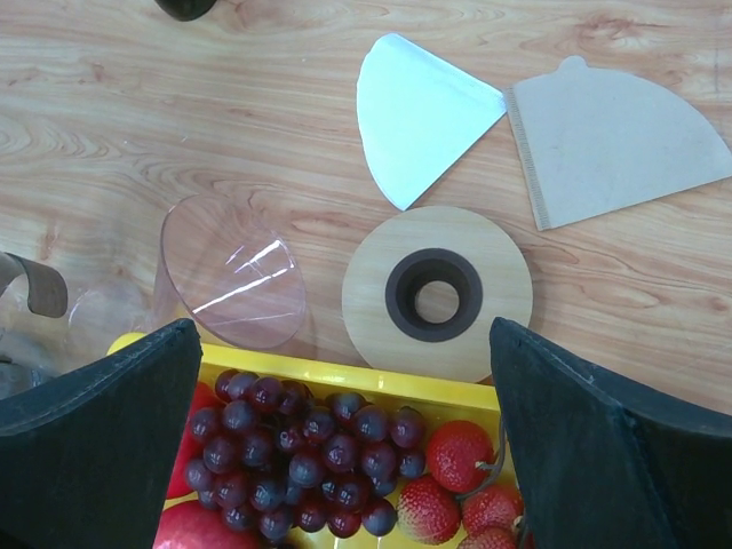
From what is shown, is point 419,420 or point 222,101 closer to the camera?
point 419,420

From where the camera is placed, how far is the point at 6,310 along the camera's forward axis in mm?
280

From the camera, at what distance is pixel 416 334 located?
0.31 meters

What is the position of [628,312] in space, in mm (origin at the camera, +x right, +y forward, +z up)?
(161, 308, -24)

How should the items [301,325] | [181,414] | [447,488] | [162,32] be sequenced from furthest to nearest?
[162,32] > [301,325] > [447,488] > [181,414]

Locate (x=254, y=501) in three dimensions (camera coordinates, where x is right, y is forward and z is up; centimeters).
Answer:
(-6.3, 27.1, -12.7)

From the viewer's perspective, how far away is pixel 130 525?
10.2 cm

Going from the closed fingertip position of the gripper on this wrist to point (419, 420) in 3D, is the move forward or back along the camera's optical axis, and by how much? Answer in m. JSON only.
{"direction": "forward", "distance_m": 0.131}

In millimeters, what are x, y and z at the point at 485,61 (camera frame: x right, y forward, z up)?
(91, 377, 163)

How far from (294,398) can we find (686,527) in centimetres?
24.2

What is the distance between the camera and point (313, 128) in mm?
398

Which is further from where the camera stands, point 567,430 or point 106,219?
point 106,219

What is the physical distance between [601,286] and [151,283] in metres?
0.34

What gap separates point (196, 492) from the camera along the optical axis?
28.4 cm

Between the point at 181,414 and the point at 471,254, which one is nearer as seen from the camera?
the point at 181,414

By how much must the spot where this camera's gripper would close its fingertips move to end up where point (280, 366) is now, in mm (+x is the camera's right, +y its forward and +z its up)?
(-38, 137, -37)

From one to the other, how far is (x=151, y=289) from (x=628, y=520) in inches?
15.21

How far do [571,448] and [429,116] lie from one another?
12.18 inches

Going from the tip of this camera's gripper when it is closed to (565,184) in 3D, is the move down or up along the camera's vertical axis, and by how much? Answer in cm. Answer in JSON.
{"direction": "up", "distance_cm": 7.7}

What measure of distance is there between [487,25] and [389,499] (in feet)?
1.15

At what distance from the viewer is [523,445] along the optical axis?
0.12 m

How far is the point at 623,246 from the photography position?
1.046 ft

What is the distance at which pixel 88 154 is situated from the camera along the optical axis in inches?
17.80

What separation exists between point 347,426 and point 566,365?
0.655ft

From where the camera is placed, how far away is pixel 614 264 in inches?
12.49

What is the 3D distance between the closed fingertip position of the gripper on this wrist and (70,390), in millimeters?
74

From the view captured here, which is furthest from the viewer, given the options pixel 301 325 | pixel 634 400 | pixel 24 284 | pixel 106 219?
pixel 106 219
